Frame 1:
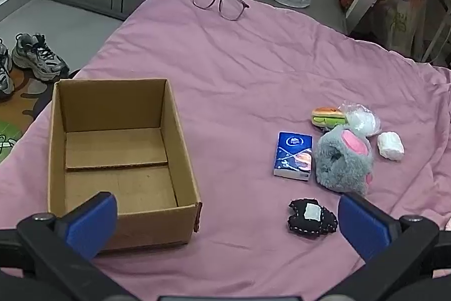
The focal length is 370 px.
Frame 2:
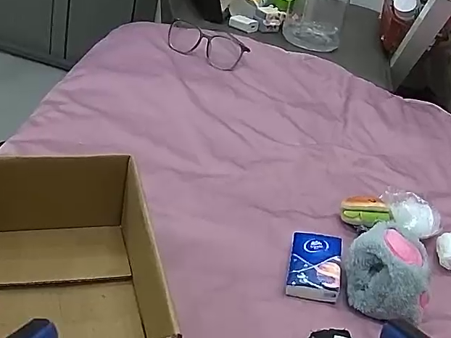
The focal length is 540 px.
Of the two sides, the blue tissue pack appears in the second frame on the right.
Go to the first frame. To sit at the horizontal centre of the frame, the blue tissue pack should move left.
